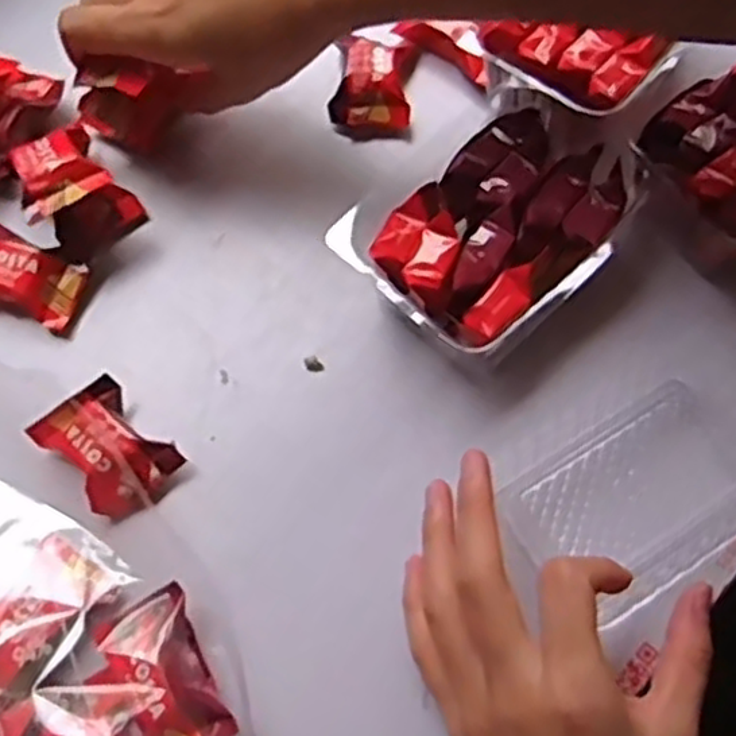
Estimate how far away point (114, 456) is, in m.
0.339
